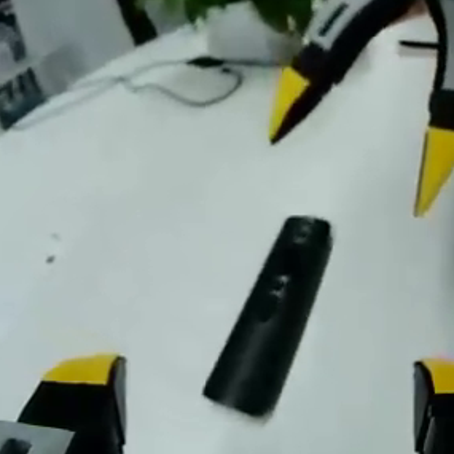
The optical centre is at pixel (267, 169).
Compute the position of the long black remote relative to the camera in cm. Axis convention: x right, y down, z forward. Answer: (-1.4, 10.3, 16.8)
